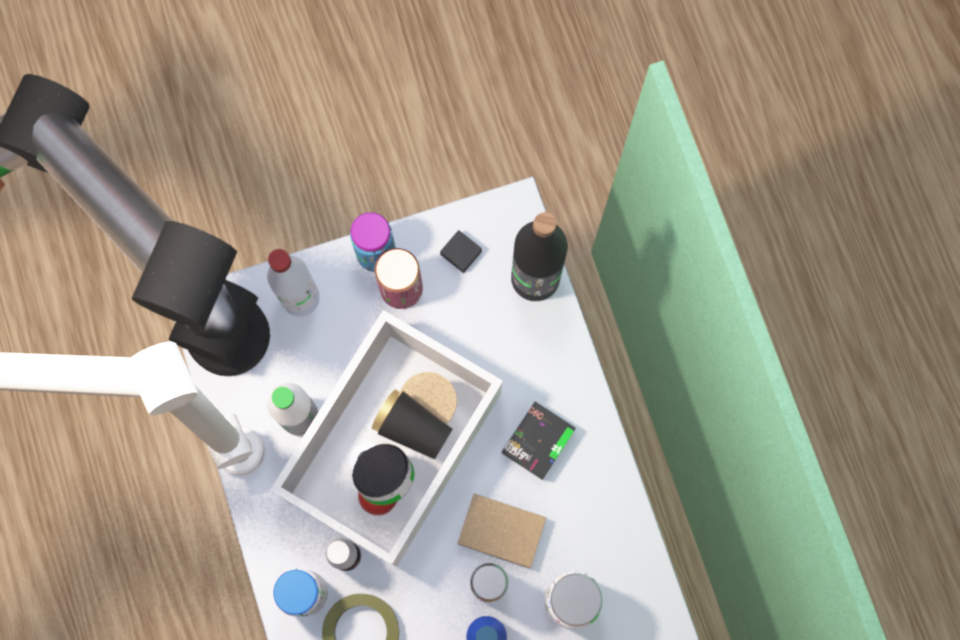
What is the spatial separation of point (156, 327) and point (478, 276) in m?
0.949

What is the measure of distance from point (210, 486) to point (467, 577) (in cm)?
87.9

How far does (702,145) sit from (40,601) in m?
1.622

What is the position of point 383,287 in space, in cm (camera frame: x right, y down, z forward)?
(-14.0, -4.7, 198.3)

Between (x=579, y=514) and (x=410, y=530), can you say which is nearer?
(x=410, y=530)

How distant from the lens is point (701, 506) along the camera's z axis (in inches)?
99.17

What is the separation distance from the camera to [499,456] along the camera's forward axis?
2.050 meters

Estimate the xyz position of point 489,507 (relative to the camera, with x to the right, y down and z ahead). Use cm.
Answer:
(1.4, 27.5, 201.0)

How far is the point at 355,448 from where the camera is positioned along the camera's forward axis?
2030 mm

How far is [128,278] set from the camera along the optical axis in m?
2.811

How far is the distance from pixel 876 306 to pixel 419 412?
126.0 cm

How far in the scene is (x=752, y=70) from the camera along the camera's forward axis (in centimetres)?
290.9

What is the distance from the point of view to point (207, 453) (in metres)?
2.736

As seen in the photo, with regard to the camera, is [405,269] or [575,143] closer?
[405,269]

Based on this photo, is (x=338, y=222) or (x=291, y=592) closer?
(x=291, y=592)

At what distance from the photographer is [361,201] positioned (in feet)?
9.338

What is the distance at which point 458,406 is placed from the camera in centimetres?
206.3
